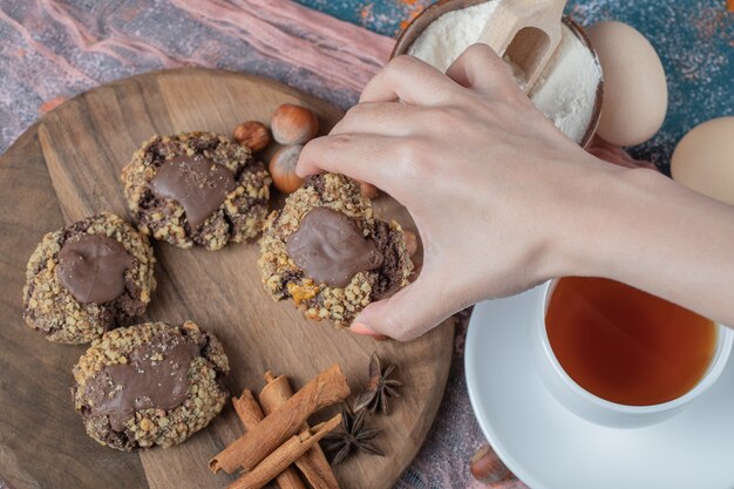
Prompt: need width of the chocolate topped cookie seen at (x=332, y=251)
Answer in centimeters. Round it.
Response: About 6 cm

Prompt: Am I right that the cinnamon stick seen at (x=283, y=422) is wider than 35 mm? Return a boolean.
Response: False

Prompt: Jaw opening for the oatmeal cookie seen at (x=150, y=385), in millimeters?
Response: About 57 mm

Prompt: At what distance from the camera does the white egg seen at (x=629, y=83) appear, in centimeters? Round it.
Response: About 57 cm

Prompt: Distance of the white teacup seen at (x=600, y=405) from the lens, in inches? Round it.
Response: About 20 in

